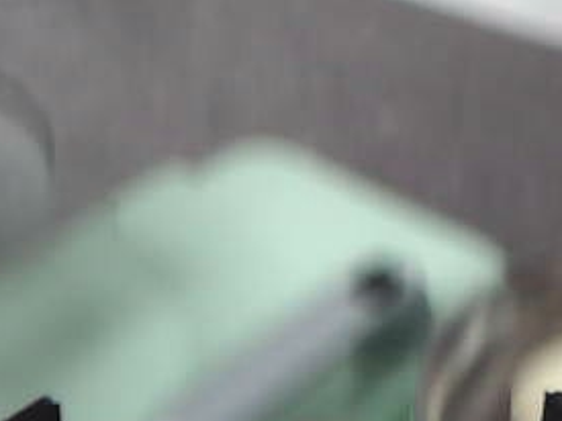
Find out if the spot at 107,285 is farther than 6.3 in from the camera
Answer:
yep
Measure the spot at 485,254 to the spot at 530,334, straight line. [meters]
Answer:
~0.097 m
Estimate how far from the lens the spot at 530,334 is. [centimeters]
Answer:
~31.1 cm
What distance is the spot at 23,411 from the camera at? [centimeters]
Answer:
~11.6 cm
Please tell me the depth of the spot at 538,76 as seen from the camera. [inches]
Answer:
~28.3 in
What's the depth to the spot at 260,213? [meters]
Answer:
~0.428 m
